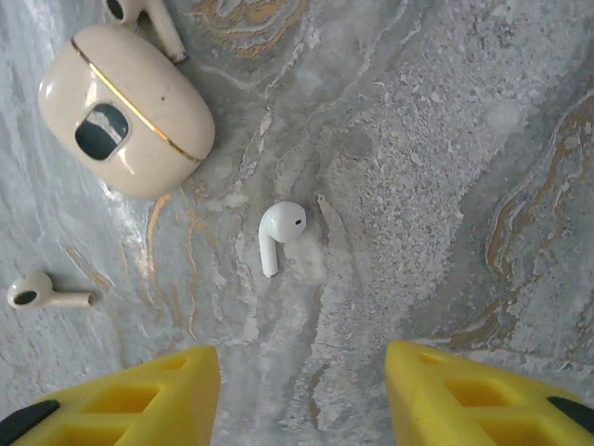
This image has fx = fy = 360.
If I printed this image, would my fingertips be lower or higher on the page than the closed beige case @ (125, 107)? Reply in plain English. The fingertips are lower in the image.
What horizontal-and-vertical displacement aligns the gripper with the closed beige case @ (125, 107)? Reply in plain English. The move is 5.4cm left and 5.7cm up.
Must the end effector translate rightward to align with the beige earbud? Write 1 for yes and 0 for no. 0
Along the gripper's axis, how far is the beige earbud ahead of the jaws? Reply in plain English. Approximately 5.0cm.
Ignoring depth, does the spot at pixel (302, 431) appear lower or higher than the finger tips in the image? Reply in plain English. In the image, the spot at pixel (302, 431) appears lower than the finger tips.
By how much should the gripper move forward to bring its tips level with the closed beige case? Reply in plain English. Estimated 4.6cm.
